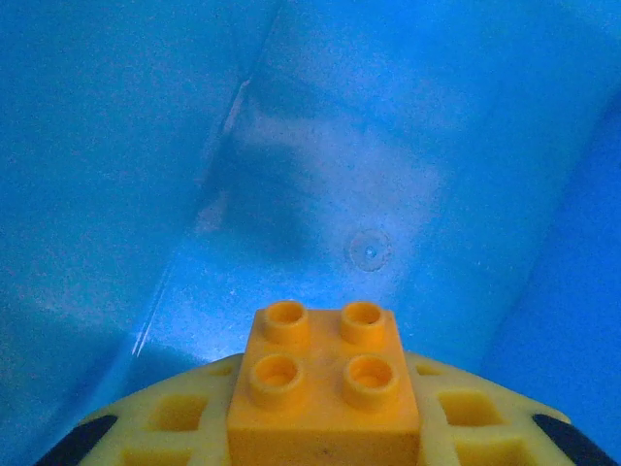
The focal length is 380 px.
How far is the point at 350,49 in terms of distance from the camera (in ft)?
0.427

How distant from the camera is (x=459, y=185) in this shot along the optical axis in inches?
5.63

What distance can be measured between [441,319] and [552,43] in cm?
11.2

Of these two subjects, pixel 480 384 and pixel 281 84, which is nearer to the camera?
pixel 480 384

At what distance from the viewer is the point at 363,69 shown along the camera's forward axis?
0.432ft

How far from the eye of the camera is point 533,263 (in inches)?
6.07

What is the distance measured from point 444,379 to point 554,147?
117mm

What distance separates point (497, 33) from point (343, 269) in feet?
0.332

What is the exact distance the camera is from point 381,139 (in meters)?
0.136

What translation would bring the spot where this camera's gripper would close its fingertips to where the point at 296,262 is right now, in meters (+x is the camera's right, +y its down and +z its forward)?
(-0.008, -0.025, 0.045)

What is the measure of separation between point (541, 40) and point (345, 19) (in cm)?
7.3

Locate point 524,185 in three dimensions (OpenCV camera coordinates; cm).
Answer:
(8.1, -1.9, 14.7)

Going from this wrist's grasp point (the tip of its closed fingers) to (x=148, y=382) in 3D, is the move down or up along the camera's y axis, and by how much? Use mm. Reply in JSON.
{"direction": "down", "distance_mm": 19}

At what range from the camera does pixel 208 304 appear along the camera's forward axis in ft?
0.447

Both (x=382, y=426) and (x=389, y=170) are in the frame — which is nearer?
(x=382, y=426)

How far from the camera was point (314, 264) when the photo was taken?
0.139 meters

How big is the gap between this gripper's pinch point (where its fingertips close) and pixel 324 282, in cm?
5.1

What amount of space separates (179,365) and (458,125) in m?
0.134

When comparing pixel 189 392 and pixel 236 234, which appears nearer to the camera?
pixel 189 392

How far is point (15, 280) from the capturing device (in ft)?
0.412

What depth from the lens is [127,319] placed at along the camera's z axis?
0.133 m

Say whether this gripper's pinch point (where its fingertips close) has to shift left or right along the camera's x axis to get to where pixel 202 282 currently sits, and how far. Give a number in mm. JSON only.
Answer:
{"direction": "left", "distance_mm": 41}

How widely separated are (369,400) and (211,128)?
0.102 m

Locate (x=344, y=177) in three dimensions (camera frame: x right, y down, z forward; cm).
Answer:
(1.1, -2.0, 13.6)

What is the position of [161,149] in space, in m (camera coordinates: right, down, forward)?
(-0.051, -0.028, 0.127)
